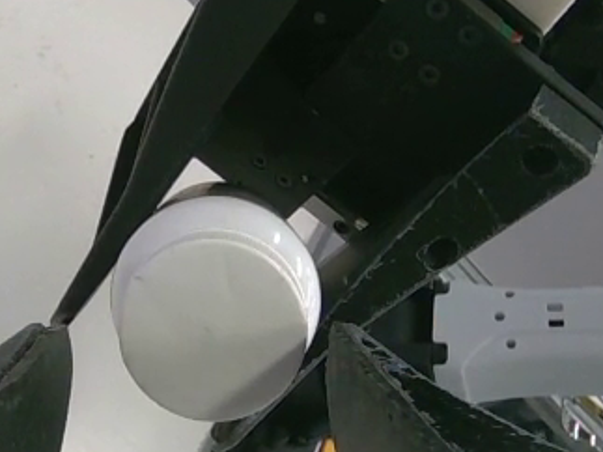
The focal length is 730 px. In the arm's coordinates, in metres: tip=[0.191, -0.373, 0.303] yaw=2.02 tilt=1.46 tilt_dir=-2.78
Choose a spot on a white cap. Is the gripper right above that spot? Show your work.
White cap: pixel (217, 301)
Going straight down, the gripper lands at: (195, 336)
Error right in the picture ≈ 0.001 m
Error up in the picture ≈ 0.006 m
Picture right, in the arm's axes = (cos(yaw), sin(yaw)) = (cos(2.02), sin(2.02)) = (-0.434, 0.901)
Picture up, in the arm's axes = (-sin(yaw), cos(yaw)) = (-0.901, -0.434)
Move = error right × picture right + error up × picture up = 0.001 × (-0.434, 0.901) + 0.006 × (-0.901, -0.434) = (-0.006, -0.002) m
New position = tip + move = (0.191, -0.373) + (-0.006, -0.002) = (0.185, -0.375) m
Length of the move = √((-0.006)² + (-0.002)²) = 0.006 m
Lined up (within 0.02 m)? 0.006 < 0.02, so yes
